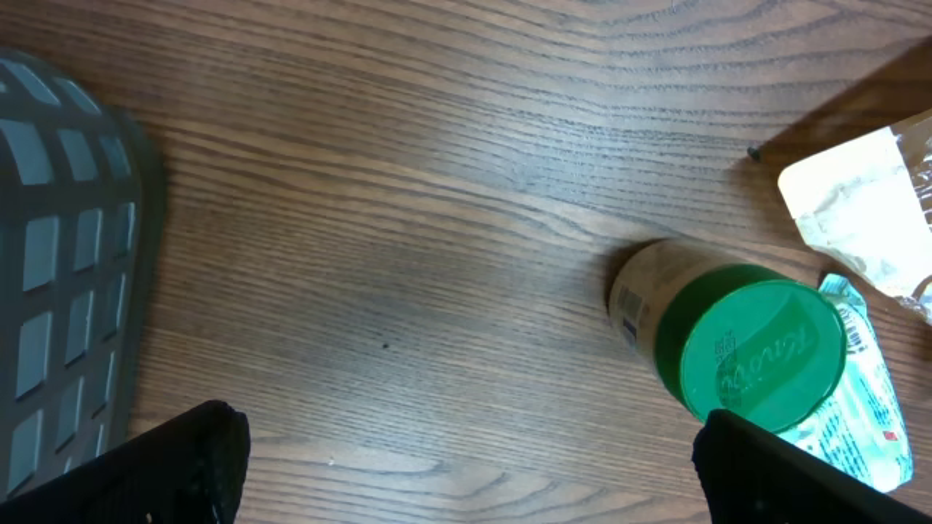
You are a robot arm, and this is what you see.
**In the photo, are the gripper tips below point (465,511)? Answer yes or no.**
no

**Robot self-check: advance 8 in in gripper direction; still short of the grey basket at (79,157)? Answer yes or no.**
no

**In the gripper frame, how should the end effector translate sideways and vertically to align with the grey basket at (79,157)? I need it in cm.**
13.1 cm left, 3.4 cm up

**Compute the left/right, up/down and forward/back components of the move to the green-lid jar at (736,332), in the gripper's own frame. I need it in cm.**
10.1 cm right, 2.9 cm down, 7.6 cm forward

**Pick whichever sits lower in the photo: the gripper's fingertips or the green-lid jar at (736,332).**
the gripper's fingertips

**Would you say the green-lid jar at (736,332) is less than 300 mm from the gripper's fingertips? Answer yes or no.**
yes

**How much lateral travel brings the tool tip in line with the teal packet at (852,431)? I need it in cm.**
20.5 cm right

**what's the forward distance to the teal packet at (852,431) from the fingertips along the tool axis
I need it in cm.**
11.4 cm

